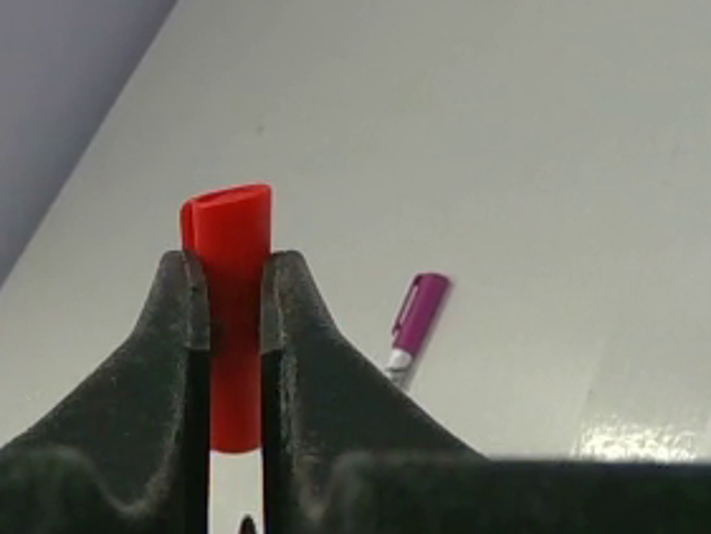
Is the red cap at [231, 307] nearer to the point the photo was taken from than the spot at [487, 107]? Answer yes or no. Yes.
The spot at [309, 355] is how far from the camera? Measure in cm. Around 10.3 centimeters.
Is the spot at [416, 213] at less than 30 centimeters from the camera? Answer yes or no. No.
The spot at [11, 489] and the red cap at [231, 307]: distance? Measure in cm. Roughly 9.3 centimeters.
